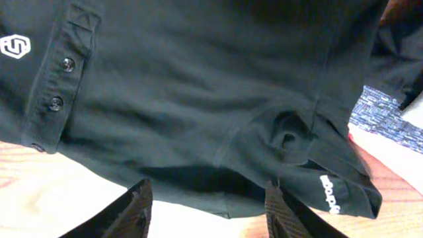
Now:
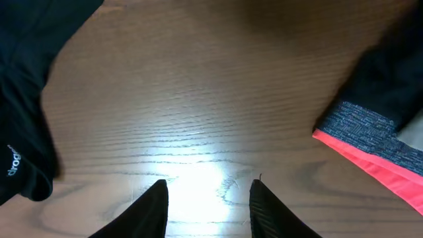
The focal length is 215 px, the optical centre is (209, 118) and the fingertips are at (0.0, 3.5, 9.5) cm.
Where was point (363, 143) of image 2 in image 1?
[363, 122]
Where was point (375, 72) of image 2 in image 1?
[379, 48]
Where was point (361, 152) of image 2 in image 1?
[363, 132]
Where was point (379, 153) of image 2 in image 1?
[380, 132]
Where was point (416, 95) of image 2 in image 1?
[421, 72]
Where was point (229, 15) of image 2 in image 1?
out of view
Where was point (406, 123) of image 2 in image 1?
[409, 102]
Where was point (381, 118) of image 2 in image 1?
[384, 97]
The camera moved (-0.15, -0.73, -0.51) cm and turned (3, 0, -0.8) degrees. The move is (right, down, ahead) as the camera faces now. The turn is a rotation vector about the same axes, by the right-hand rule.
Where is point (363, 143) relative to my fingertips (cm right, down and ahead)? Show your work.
Same point in image 1: (363, 122)
Lens distortion: small
With the camera's turn undone = (363, 122) rotated by (-3, 0, 0.8) degrees = (363, 135)
Disparity in y = 135 - 143 = -8 px, too small to triangulate
Depth ≈ 20.1 cm
Right of the camera = (x - centre x) × depth / focal length = (363 - 209) × 20.1 / 215 = 14.4 cm
Down from the camera = (y - centre y) × depth / focal length = (143 - 118) × 20.1 / 215 = 2.3 cm
Offset = (right, down, depth) - fingertips = (14.4, 2.3, 20.1) - (0.0, 3.5, 9.5) = (14.4, -1.2, 10.6) cm
Would closing now pinch that exact spot? no
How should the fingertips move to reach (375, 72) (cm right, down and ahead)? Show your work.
Same point in image 1: (379, 48)
Lens distortion: small
With the camera's turn undone = (379, 48) rotated by (-3, 0, 0.8) degrees = (377, 63)
Disparity in y = 63 - 72 = -9 px, too small to triangulate
Depth ≈ 19.4 cm
Right of the camera = (x - centre x) × depth / focal length = (375 - 209) × 19.4 / 215 = 15.0 cm
Down from the camera = (y - centre y) × depth / focal length = (72 - 118) × 19.4 / 215 = -4.2 cm
Offset = (right, down, depth) - fingertips = (15.0, -4.2, 19.4) - (0.0, 3.5, 9.5) = (15.0, -7.7, 9.9) cm
Would closing now pinch that exact spot? no
